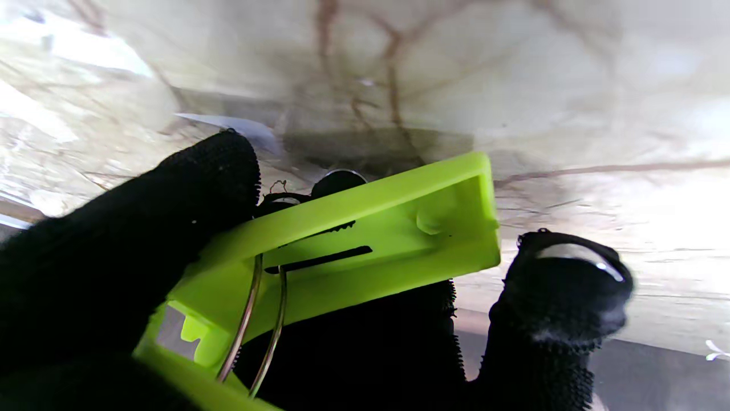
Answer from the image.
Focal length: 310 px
(1) How much greater is the camera distance to the spot at pixel (692, 199) than to the spot at pixel (639, 56)? Round it.
Solution: 3 centimetres
(2) Depth of the spot at pixel (48, 156) from the viewer? Round it.
Solution: 15 centimetres
(3) What distance separates the spot at pixel (217, 122) from the camera? Round it.
Solution: 8 centimetres
